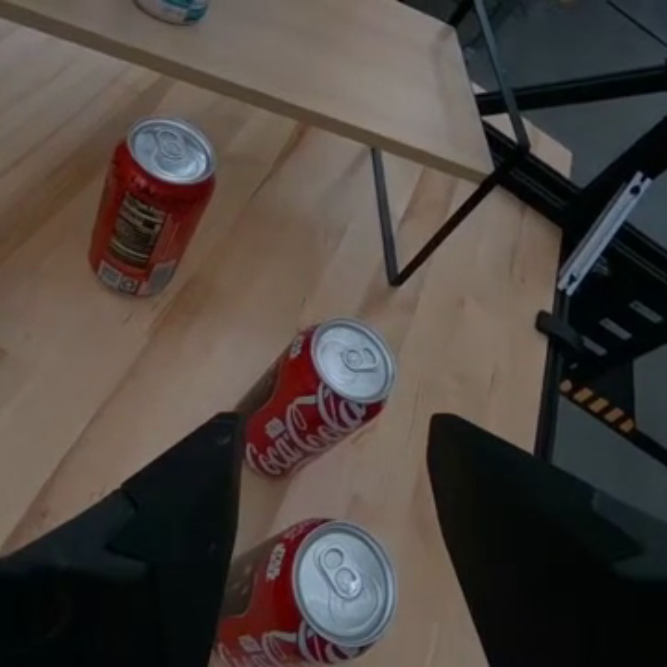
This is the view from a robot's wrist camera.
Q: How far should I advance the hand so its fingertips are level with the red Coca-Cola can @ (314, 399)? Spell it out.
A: eight inches
